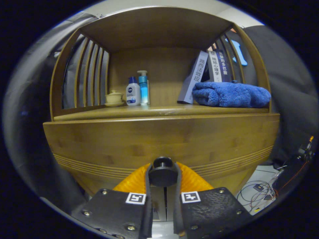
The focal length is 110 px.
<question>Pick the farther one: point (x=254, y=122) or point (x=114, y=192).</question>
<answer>Point (x=254, y=122).</answer>
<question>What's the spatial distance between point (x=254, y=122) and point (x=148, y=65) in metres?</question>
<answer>0.525 metres</answer>
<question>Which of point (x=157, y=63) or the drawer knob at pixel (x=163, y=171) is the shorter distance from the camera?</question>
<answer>Closer: the drawer knob at pixel (x=163, y=171)</answer>
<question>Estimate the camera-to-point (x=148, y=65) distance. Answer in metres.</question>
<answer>The camera is 0.488 metres from point (x=148, y=65).</answer>
